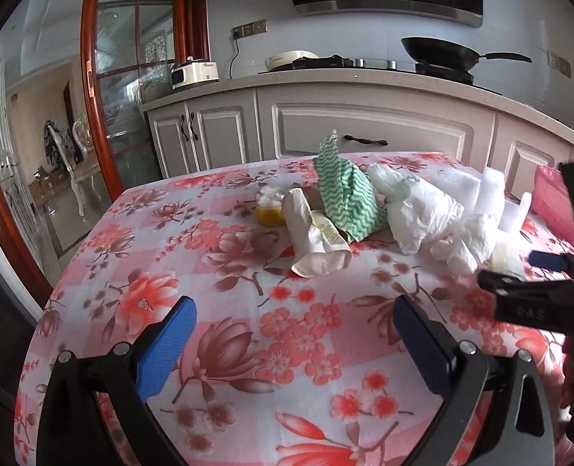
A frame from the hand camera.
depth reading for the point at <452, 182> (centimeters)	22
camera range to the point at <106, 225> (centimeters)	32
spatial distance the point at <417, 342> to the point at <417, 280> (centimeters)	13
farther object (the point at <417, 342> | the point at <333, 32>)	point at <333, 32>
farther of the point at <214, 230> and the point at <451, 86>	point at <451, 86>
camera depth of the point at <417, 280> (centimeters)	19
